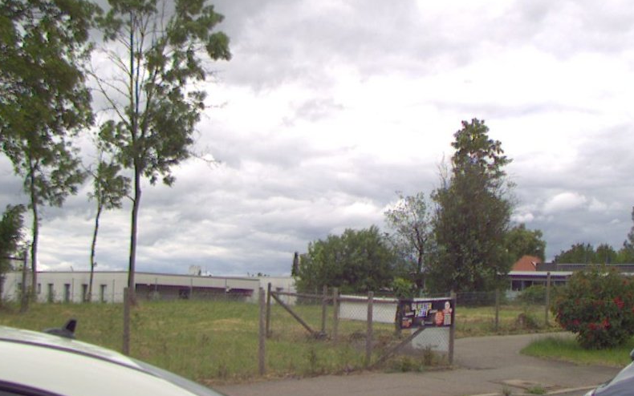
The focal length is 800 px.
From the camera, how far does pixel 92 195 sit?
133ft

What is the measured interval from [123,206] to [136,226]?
8350 millimetres

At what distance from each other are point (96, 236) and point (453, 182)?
29754 millimetres

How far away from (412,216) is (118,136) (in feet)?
86.0

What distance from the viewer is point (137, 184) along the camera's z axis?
109 ft

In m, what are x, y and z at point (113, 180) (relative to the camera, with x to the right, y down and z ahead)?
(-10.18, -0.82, 39.98)

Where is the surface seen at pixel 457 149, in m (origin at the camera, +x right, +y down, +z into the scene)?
(11.64, -3.76, 67.36)

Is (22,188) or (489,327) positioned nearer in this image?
(489,327)

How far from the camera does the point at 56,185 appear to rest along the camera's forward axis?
3886 cm

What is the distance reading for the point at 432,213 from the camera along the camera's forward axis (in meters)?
59.9

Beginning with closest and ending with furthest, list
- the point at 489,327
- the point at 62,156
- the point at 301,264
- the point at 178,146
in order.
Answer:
1. the point at 489,327
2. the point at 178,146
3. the point at 62,156
4. the point at 301,264

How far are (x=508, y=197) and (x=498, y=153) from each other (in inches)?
197

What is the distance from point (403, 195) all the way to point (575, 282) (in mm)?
41645

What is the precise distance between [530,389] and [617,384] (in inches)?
257

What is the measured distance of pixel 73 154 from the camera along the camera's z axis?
37.4 m

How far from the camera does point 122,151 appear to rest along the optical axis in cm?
3343

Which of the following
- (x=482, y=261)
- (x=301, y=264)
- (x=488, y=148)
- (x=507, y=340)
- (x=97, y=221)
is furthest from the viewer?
(x=488, y=148)

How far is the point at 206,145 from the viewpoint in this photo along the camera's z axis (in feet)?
114

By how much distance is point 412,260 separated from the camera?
59.4m

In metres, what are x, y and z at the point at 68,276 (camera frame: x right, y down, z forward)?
(-20.50, 6.29, 64.96)

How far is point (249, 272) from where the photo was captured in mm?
77978

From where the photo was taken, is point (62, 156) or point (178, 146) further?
point (62, 156)

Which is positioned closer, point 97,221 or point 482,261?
point 97,221
